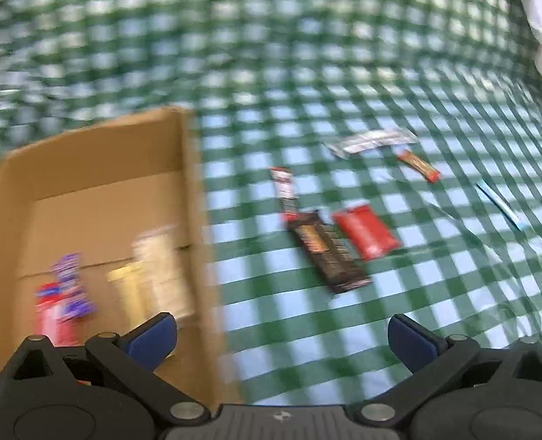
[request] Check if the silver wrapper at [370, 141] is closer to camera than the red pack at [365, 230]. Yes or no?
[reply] No.
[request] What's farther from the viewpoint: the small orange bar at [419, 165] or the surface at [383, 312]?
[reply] The small orange bar at [419, 165].
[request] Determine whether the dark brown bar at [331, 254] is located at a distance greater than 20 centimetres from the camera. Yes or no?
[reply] Yes.
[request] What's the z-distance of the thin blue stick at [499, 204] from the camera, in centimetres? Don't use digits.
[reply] Forty-four centimetres.
